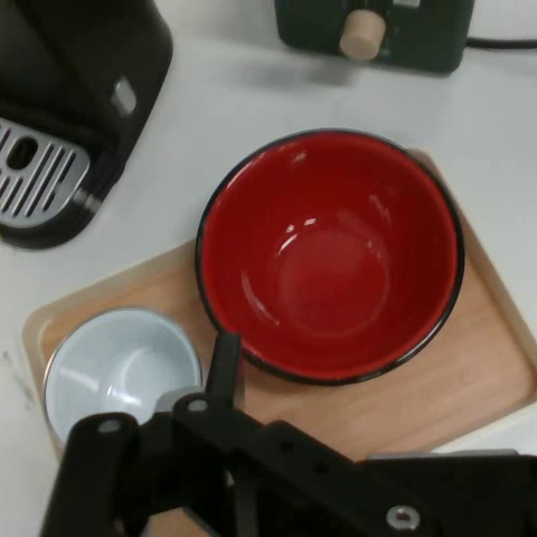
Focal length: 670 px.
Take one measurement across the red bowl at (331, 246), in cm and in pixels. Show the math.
True size ≈ 15.1 cm
Edges: (237, 166), (423, 346)
Size in the image = √((423 − 237)² + (346 − 166)²) = 259 px
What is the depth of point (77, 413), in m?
0.420
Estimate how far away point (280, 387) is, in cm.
43.5
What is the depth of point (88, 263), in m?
0.477
